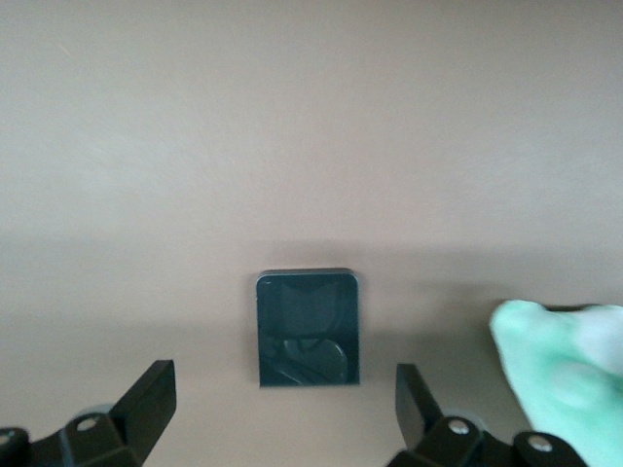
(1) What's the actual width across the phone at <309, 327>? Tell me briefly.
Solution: The phone at <309, 327> is approximately 7.5 centimeters in width.
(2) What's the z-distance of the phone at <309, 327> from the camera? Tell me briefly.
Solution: From the lens, the phone at <309, 327> is about 27.7 centimeters away.
